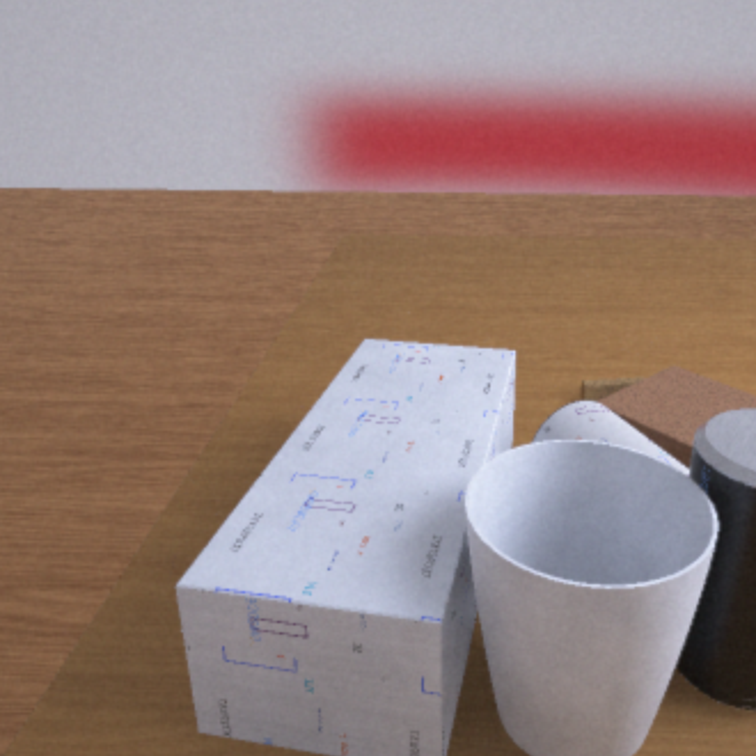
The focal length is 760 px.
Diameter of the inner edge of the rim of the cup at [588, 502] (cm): 9.6 cm
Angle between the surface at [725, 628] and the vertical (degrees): 0 deg
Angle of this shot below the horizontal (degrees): 26 deg
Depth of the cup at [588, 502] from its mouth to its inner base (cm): 10.4 cm
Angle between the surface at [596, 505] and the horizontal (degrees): 83 deg
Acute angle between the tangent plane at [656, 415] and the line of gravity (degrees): 88 deg
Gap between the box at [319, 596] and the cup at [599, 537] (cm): 0.4 cm
